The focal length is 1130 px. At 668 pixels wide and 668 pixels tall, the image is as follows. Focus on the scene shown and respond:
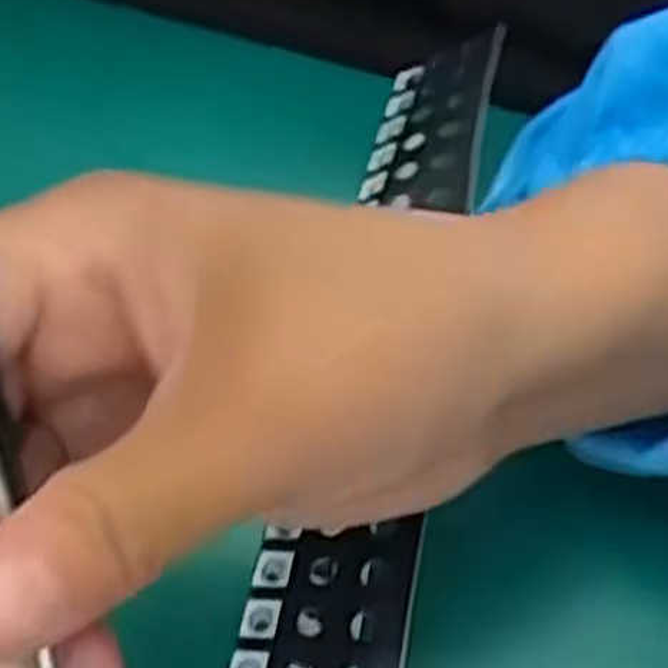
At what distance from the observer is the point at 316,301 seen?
0.572 ft

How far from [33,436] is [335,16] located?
0.754 ft

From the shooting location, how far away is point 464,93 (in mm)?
354

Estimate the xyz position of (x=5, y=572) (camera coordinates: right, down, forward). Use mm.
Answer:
(-46, 33, 156)

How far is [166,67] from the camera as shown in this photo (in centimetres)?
40.7

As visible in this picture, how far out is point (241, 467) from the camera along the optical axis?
16.6 centimetres

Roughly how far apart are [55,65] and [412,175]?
142 mm

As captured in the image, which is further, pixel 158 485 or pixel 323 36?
pixel 323 36

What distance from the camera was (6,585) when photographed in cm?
15.5

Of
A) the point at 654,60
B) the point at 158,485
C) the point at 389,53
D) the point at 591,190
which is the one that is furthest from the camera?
the point at 389,53

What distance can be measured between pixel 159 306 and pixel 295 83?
0.761ft

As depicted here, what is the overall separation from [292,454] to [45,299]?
47mm

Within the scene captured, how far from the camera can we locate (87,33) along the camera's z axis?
0.411m

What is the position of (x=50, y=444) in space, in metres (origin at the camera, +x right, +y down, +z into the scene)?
(-0.052, 0.020, 0.206)

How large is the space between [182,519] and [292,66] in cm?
25.9

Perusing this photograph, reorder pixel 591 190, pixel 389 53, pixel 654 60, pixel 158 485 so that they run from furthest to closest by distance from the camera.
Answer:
pixel 389 53
pixel 654 60
pixel 591 190
pixel 158 485

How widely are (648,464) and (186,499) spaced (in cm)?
13.2

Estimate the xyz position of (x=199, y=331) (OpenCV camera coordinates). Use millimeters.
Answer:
(-21, 0, 178)

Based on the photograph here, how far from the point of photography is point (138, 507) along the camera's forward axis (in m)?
0.165

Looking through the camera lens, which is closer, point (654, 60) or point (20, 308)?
point (20, 308)

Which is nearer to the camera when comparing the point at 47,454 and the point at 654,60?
the point at 47,454

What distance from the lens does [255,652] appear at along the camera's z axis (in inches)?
9.12

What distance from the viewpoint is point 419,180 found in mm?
390
